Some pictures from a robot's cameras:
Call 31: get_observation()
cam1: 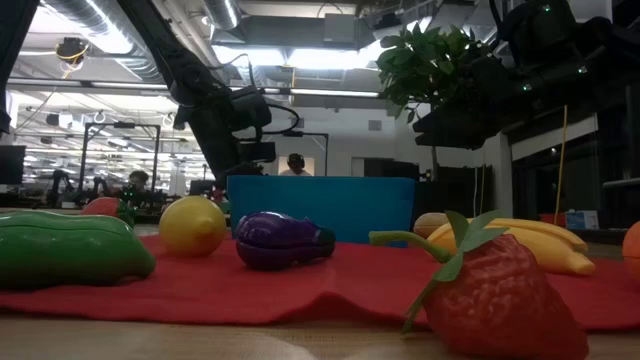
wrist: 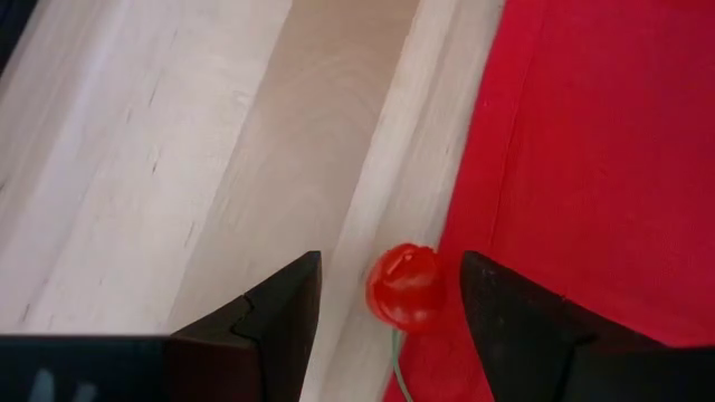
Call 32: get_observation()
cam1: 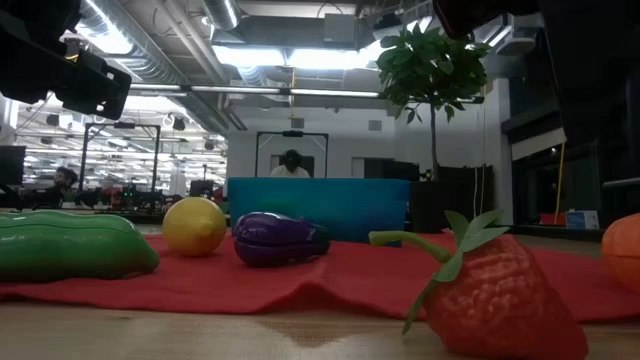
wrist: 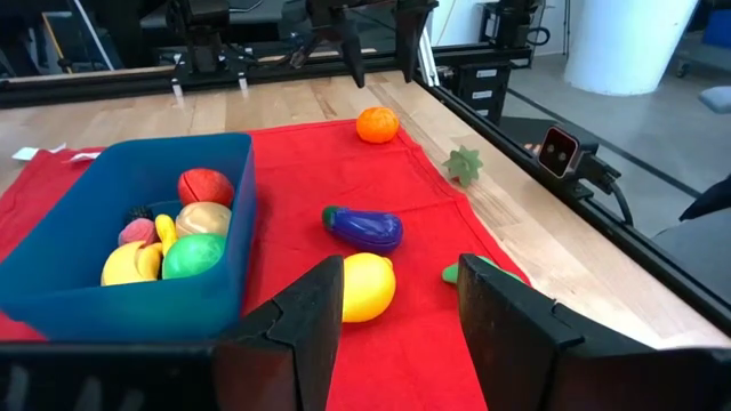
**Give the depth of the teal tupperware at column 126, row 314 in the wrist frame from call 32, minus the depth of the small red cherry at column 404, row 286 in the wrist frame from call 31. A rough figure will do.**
11 centimetres

